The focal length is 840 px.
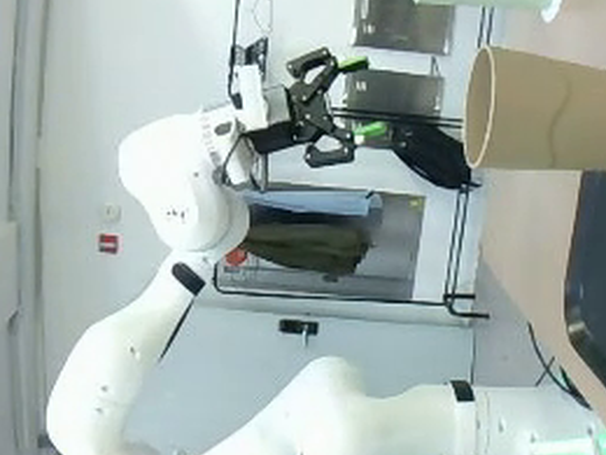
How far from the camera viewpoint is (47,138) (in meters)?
4.444

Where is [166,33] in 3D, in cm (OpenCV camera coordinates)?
(-71.8, -99.7, 427.4)

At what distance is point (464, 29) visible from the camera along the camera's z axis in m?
4.197

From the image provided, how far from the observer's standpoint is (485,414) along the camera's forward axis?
1025 millimetres

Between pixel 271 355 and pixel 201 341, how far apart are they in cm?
38.4

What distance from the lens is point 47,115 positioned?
4411 mm

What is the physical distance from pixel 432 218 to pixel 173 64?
1.587 meters

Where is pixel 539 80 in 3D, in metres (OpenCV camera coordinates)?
(0.154, -0.098, 0.534)

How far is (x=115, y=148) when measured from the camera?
443.6cm

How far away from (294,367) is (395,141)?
1.321 metres

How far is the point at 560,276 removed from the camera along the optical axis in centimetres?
83.3

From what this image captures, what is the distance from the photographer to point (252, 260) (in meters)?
4.455

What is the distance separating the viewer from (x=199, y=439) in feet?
15.134

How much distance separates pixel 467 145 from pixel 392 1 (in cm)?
375.6

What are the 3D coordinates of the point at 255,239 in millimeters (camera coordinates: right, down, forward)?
(-245, 59, 4298)

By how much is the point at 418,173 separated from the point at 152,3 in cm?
163.8

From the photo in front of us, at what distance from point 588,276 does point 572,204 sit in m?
0.103

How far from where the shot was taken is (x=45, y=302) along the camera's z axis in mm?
4677
